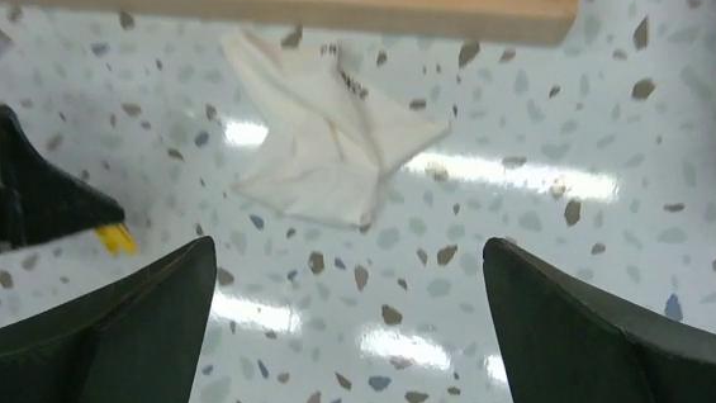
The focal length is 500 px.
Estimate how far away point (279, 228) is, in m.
0.44
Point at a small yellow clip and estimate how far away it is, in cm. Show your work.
Location: (117, 238)
Edges: (100, 239), (132, 239)
Span in the image = 132 - 100 = 32 px
Actual span: about 2.6 cm
Distance = focal length * actual span / span in the image = 500 * 2.6 / 32 = 40.6 cm
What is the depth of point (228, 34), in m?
0.46
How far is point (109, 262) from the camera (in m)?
0.47
